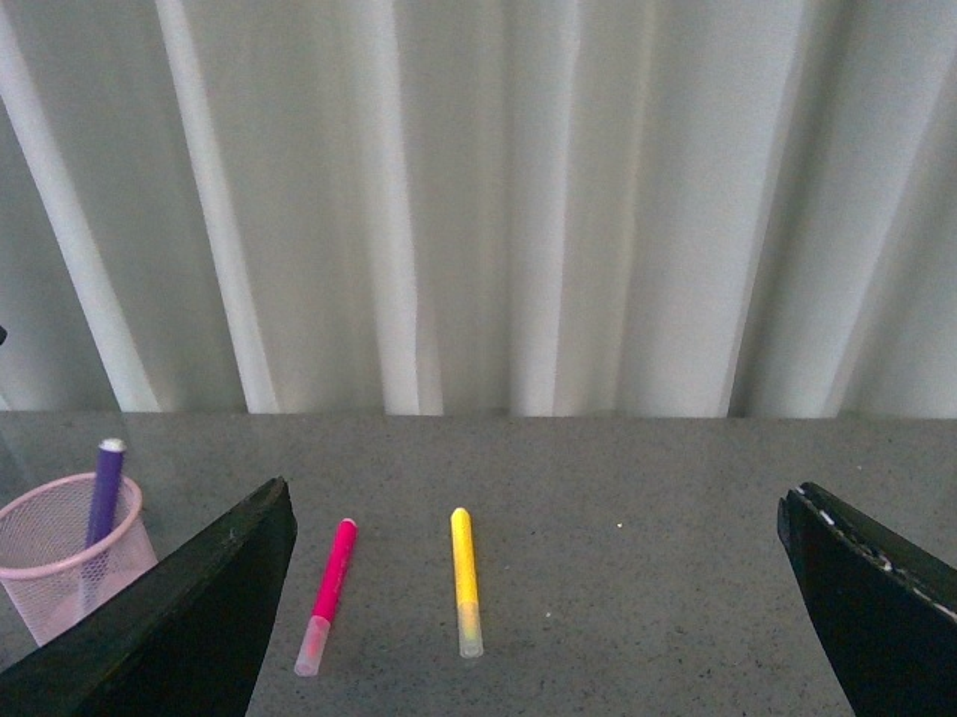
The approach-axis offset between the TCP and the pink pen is 20.8 cm.
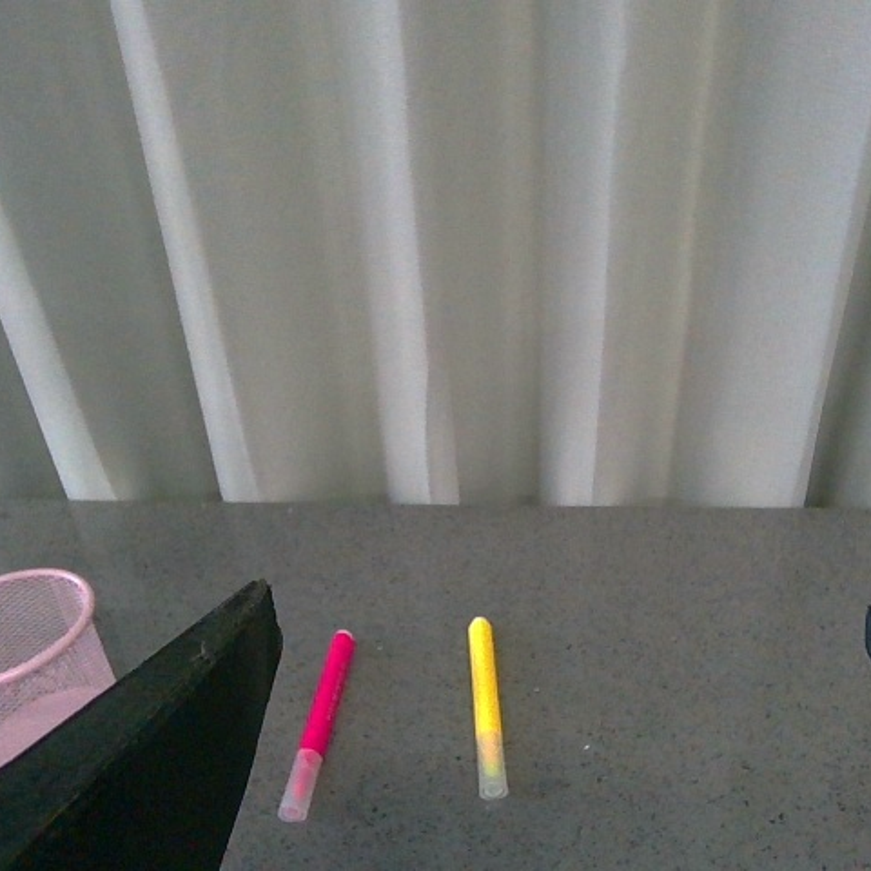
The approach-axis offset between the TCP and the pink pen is 21.0 cm.
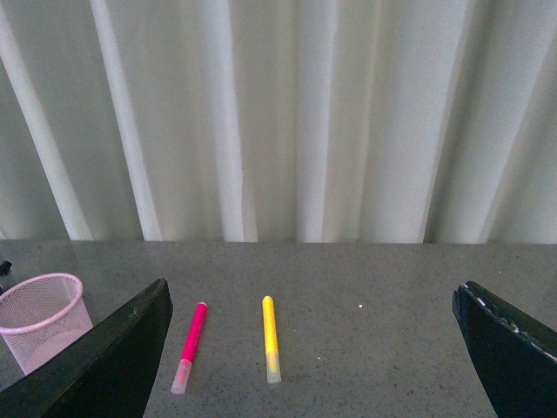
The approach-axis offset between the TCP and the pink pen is 20.0 cm.
